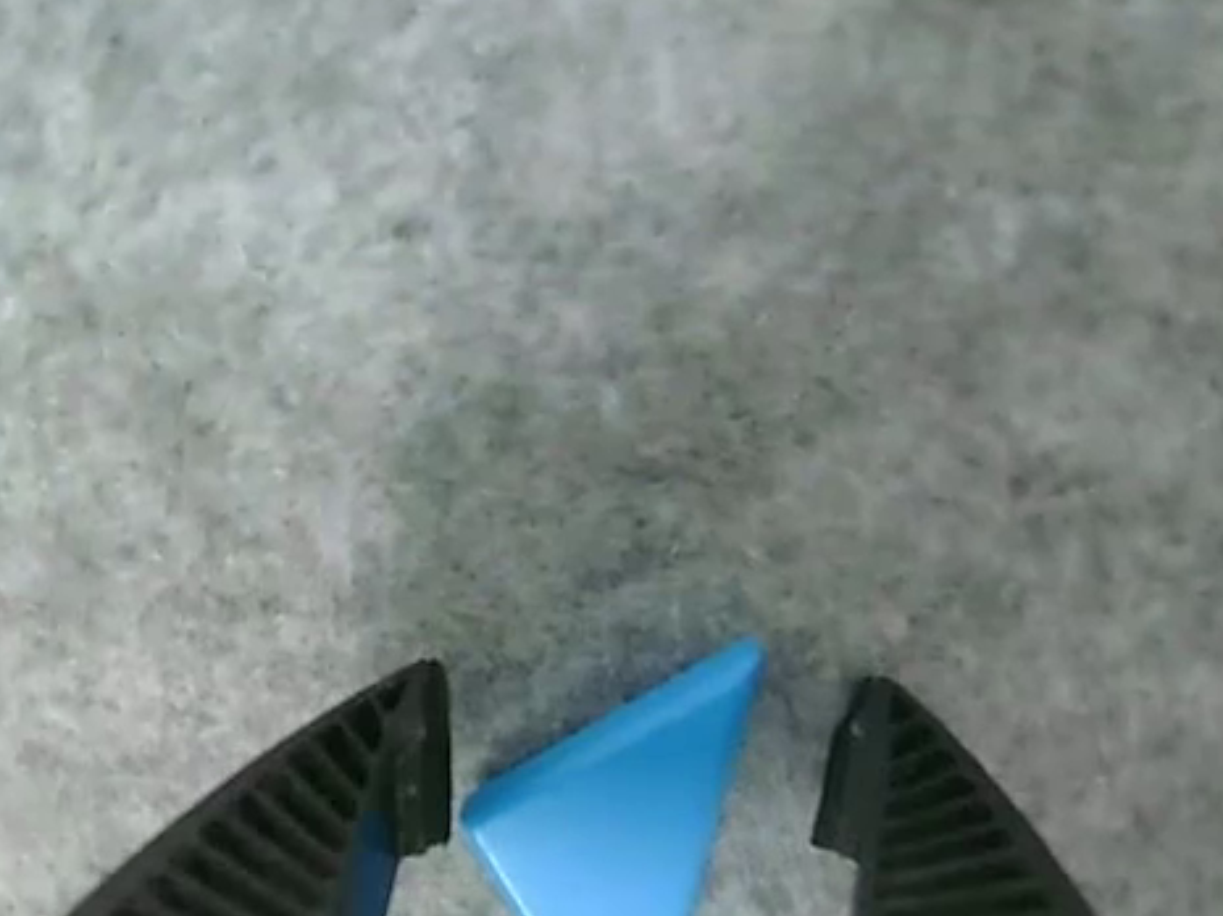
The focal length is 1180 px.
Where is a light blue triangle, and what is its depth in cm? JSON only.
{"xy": [624, 846], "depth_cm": 11.5}
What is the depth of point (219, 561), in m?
0.123
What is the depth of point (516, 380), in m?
0.118
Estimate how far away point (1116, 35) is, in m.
0.109
